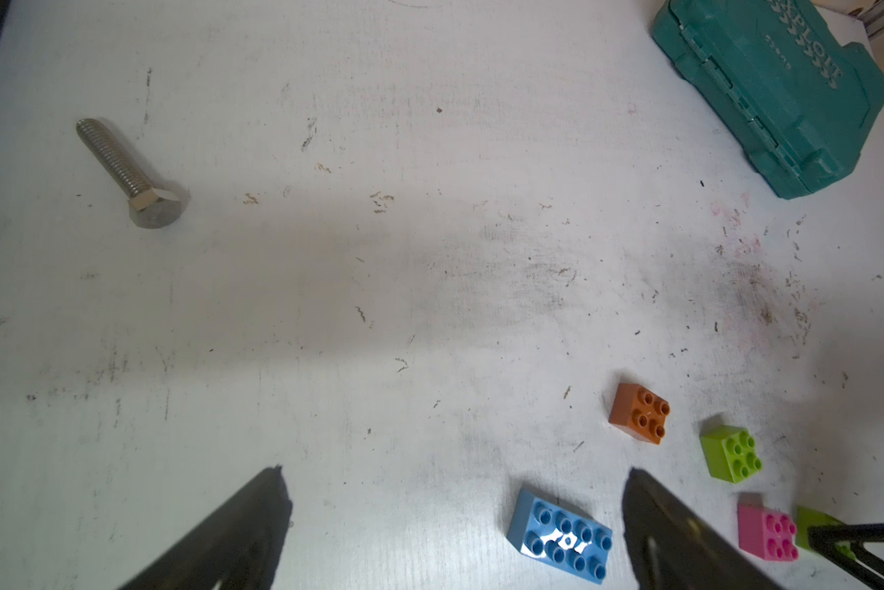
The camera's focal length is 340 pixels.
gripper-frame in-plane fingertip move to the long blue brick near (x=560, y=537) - Right 3 in, down 6 in.
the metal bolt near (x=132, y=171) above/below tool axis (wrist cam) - Up 2 in.
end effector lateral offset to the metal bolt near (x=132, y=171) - Left 7 in.
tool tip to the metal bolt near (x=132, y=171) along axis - 5 in.
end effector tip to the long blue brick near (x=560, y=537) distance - 7 in.
